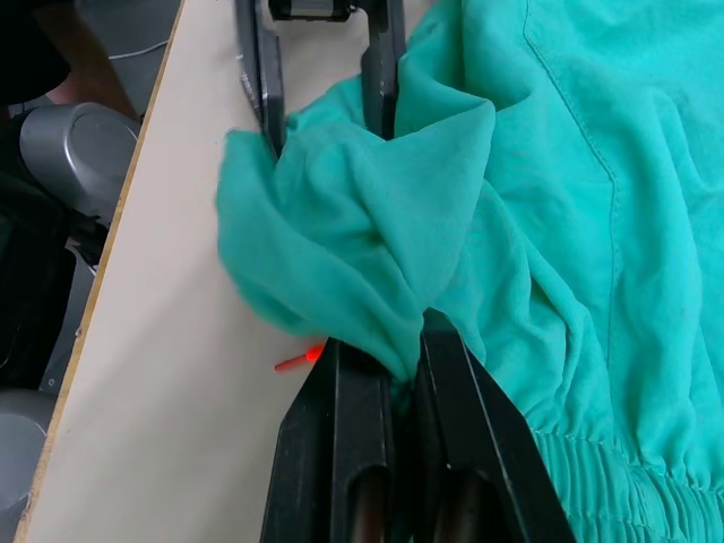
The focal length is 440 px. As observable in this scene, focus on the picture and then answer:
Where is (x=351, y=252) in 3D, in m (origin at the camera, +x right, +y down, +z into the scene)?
(-0.002, -0.003, 0.080)

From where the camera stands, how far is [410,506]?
0.065 meters

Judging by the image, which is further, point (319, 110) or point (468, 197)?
point (319, 110)

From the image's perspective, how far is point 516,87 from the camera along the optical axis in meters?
0.128

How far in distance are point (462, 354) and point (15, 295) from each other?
0.374 m

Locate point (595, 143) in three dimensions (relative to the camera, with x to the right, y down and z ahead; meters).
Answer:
(0.071, -0.038, 0.134)

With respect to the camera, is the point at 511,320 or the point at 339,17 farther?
the point at 339,17

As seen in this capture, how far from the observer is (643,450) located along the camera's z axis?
0.328ft

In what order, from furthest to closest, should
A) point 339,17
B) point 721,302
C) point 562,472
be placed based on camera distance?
point 339,17 → point 721,302 → point 562,472

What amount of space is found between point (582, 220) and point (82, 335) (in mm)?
175

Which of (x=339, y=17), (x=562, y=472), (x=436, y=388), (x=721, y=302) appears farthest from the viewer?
(x=339, y=17)

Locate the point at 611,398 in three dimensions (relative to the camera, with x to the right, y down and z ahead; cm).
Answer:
(6.2, 3.2, 10.9)

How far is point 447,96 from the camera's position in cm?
12.1

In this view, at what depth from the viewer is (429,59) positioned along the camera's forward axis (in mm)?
137

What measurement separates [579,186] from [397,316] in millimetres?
89

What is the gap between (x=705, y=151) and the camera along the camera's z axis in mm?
142

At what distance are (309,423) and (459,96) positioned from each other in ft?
0.312

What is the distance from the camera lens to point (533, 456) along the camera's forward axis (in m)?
0.060

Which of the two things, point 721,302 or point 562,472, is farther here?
point 721,302

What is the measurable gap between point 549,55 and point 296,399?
0.134m

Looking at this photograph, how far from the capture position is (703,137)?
144mm

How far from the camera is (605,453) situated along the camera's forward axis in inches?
3.85

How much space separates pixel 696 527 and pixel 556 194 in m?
0.083
